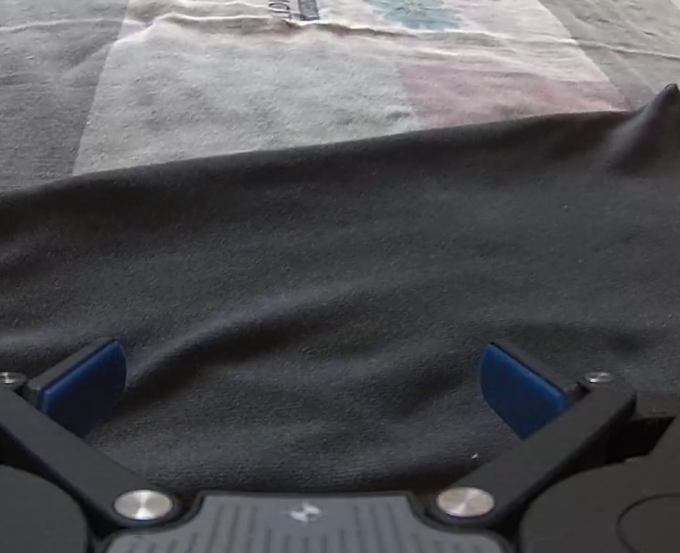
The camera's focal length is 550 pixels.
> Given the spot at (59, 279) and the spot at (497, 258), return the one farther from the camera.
The spot at (497, 258).
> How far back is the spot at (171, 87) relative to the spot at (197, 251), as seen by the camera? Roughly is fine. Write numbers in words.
Six centimetres.
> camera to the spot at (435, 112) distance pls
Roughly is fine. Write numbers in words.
Twenty-nine centimetres.
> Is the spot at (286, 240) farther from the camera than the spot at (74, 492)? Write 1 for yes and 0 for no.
1
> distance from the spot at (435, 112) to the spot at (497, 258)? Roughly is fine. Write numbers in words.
Eleven centimetres.
